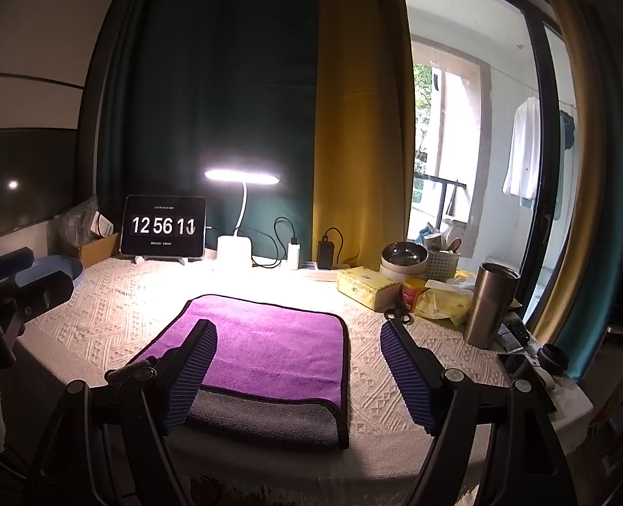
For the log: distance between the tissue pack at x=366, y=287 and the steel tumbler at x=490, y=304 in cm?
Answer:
26.3 centimeters
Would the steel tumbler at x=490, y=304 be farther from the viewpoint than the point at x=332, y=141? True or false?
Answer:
False
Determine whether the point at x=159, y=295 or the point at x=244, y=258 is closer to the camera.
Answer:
The point at x=159, y=295
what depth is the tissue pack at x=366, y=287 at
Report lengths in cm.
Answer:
54.9 centimeters
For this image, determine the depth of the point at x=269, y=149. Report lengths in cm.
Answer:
64.3 centimeters
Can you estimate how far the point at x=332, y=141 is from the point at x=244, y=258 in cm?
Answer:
38.9 centimeters
